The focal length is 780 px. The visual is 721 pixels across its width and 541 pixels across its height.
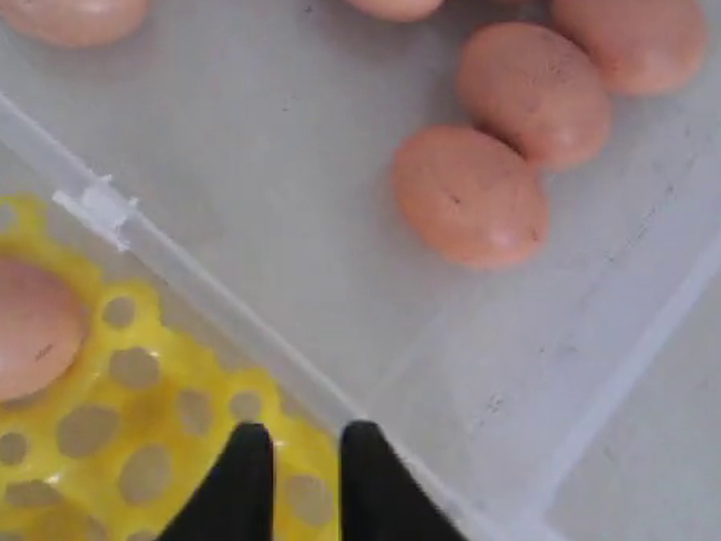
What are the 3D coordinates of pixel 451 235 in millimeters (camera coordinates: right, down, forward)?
(29, -11, 253)

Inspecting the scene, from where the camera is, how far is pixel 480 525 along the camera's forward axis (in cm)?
8.9

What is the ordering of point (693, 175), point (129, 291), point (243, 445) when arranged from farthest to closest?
1. point (693, 175)
2. point (129, 291)
3. point (243, 445)

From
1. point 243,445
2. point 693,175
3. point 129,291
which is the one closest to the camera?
point 243,445

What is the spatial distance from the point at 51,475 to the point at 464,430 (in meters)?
0.142

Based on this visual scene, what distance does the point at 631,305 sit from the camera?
303 mm

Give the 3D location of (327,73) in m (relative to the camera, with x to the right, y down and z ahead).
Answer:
(-0.012, -0.074, 0.295)

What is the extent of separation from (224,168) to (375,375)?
3.68 inches

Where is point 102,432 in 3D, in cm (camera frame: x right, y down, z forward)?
(-8.2, 5.1, 24.6)

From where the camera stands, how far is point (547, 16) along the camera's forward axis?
29.3 centimetres

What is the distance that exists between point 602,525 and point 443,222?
5.14 inches

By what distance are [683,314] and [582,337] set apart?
0.041 meters

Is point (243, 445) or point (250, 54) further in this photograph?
point (250, 54)

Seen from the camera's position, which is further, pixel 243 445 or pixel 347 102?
pixel 347 102

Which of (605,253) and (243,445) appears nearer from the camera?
(243,445)

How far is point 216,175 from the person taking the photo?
28.3 centimetres

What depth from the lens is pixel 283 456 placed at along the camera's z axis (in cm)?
26.2

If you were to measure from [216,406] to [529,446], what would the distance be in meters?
0.116

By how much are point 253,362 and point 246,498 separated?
17.8cm

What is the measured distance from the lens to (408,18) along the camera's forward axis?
274mm

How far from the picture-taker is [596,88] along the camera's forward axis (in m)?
0.266

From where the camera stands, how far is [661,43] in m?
0.271

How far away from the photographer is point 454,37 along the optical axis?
0.305 meters
